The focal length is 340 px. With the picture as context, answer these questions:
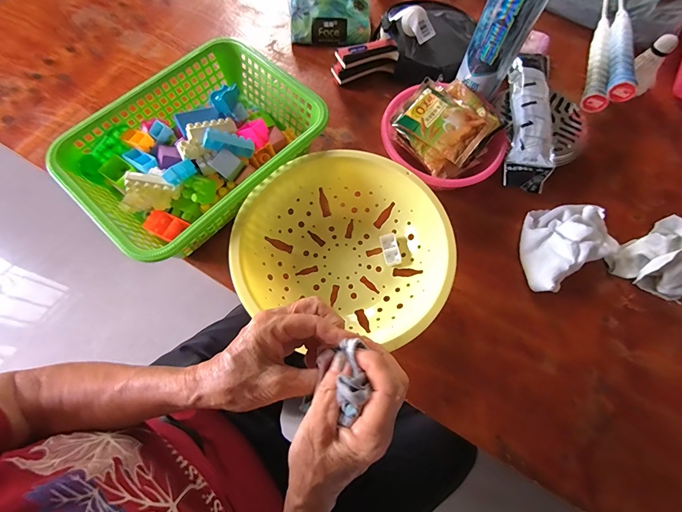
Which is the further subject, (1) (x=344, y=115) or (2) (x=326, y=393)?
(1) (x=344, y=115)

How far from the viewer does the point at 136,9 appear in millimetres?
621

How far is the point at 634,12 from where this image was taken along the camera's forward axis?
1.920 ft

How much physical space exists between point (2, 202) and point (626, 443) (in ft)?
5.241

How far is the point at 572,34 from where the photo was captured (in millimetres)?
606

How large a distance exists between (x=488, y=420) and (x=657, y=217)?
37.8cm

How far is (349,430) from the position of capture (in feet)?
0.810

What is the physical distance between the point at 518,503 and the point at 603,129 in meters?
0.810

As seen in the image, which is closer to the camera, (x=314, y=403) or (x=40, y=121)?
(x=314, y=403)

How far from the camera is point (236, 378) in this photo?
10.02 inches

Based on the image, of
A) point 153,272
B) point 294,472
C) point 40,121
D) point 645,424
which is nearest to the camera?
point 294,472

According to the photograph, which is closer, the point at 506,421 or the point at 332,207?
the point at 506,421

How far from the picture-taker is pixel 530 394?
395 millimetres

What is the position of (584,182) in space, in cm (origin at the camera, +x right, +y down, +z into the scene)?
(35.8, -10.8, 50.2)

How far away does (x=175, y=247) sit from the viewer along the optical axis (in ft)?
1.213

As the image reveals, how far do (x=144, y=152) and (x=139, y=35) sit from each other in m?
0.309

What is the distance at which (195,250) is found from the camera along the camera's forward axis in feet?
1.445

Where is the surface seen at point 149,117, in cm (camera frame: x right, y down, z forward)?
(-26.2, -18.9, 46.6)

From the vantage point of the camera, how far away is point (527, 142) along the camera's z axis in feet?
1.503

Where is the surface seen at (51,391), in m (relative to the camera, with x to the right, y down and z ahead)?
(-0.237, 0.111, 0.279)

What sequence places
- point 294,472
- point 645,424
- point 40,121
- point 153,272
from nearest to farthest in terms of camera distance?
point 294,472, point 645,424, point 40,121, point 153,272

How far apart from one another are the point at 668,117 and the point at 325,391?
2.316 ft

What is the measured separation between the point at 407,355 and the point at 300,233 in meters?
0.208
